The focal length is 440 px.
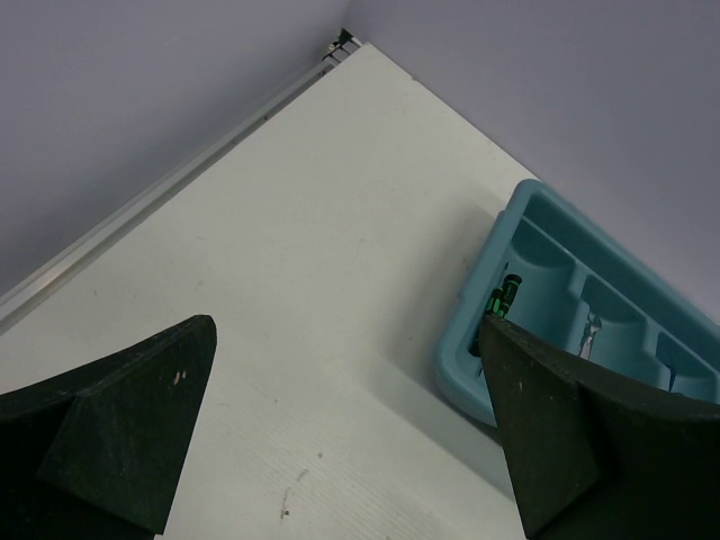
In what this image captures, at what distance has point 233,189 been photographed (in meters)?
0.47

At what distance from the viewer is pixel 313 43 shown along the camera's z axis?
0.62m

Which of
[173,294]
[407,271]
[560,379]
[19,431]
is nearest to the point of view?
[19,431]

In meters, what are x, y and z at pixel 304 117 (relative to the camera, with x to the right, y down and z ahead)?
(-0.074, -0.201, 0.557)

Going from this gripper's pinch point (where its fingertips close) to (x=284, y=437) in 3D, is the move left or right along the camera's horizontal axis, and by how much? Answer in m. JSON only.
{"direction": "left", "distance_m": 0.063}

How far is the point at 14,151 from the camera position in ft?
1.01

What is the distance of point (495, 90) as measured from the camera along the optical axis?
633mm

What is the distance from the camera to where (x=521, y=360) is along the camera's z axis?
0.363 ft

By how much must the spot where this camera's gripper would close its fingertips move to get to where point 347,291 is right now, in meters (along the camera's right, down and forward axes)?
(-0.011, 0.001, 0.321)

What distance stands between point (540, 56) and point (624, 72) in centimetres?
10.4

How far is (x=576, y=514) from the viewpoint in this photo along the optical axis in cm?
8.4

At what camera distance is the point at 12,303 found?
0.36m

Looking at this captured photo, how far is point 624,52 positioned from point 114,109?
567 mm

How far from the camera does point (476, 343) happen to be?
19.42 inches

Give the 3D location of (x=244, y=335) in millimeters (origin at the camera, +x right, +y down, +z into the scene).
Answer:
(-110, 56, 410)

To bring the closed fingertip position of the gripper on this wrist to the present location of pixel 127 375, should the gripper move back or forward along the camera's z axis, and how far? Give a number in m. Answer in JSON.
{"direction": "back", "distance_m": 0.054}

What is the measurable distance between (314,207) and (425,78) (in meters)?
0.32

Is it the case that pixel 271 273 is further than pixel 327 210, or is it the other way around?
pixel 327 210

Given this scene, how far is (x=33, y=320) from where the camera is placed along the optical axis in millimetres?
352

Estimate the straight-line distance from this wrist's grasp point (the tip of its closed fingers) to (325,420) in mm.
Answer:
281

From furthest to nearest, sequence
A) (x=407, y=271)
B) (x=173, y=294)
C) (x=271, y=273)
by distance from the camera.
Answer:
(x=407, y=271)
(x=271, y=273)
(x=173, y=294)

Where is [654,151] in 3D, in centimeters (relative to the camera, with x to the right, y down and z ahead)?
(39.3, -16.8, 58.6)

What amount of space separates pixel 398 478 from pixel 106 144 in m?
0.40

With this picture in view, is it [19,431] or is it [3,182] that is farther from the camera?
[3,182]

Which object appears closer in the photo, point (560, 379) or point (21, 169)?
point (560, 379)

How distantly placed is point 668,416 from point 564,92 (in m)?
0.64

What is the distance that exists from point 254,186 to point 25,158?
0.688 feet
